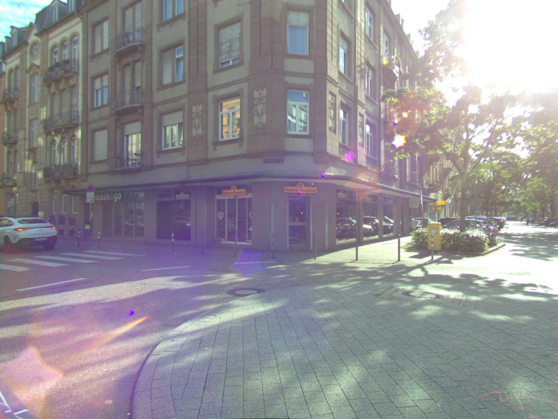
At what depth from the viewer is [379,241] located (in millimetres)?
20792

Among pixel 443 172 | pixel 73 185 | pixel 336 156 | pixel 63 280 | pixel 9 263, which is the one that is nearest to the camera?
pixel 63 280

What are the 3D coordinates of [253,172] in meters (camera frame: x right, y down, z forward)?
(-1.15, -1.64, 15.83)

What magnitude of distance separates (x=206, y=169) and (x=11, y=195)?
2409 centimetres

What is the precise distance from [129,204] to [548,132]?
23613mm

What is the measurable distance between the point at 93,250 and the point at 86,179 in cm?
903

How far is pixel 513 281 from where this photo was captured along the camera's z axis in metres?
8.40

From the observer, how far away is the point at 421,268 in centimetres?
1069

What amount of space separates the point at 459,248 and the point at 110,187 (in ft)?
60.4

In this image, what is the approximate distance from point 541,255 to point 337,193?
8963 mm

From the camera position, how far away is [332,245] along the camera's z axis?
52.2 ft

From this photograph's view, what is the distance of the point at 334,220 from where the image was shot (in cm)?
1621

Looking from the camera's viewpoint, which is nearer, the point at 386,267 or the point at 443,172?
the point at 386,267

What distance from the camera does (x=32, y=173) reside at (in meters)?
28.2

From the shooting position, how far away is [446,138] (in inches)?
743

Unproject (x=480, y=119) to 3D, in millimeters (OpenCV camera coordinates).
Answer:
(8331, -3606, 14674)

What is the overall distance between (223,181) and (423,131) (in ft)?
30.3

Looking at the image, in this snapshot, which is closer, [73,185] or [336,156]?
[336,156]

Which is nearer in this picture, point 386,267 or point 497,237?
point 386,267

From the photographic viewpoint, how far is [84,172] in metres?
23.2

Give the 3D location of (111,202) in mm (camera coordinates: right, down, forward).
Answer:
(-10655, -425, 21769)

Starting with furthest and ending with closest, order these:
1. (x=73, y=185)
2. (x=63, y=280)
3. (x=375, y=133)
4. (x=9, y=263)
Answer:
(x=73, y=185)
(x=375, y=133)
(x=9, y=263)
(x=63, y=280)

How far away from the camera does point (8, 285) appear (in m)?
7.88
